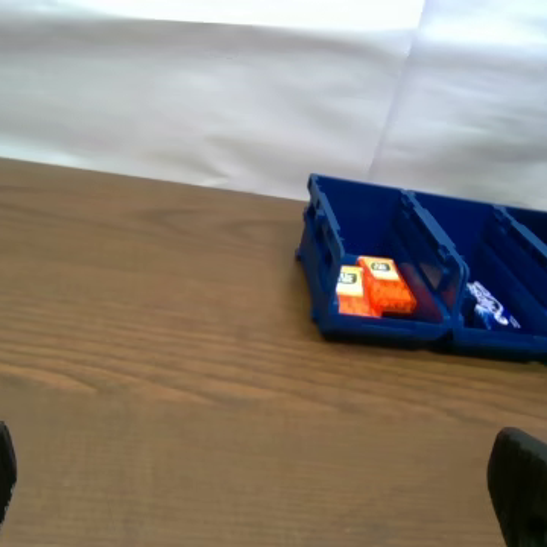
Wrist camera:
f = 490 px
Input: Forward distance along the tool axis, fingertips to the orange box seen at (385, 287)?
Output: 294 millimeters
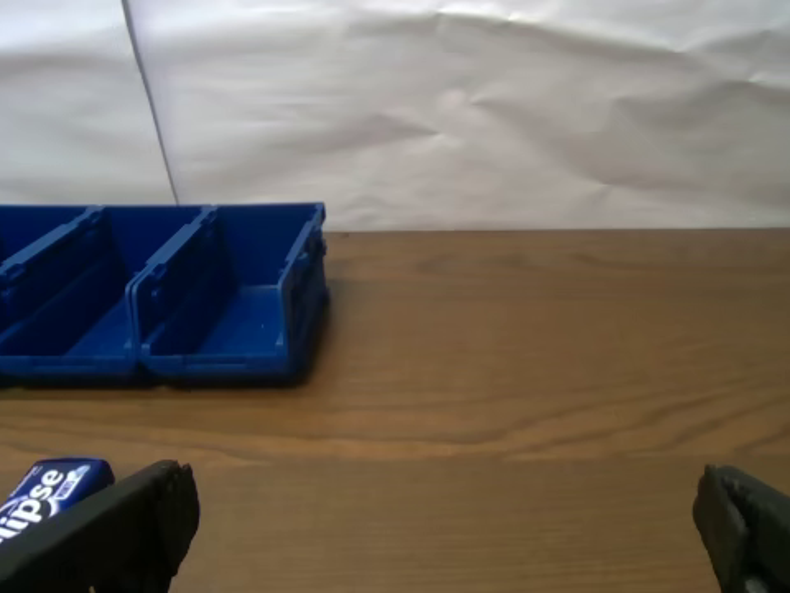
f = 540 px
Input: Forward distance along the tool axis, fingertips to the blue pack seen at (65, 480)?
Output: 123 millimeters
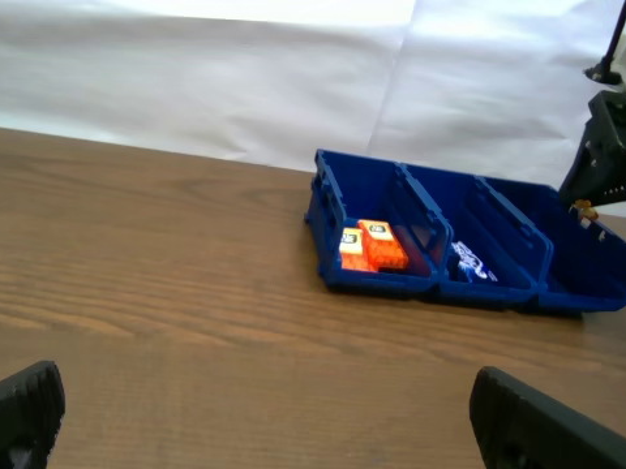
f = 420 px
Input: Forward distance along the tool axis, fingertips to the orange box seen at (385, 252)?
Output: 287 millimeters
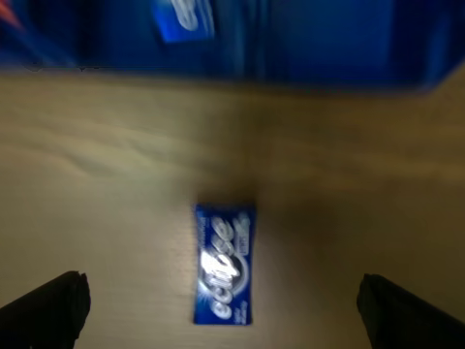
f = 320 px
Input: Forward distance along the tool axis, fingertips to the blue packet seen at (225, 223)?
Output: 71 millimeters
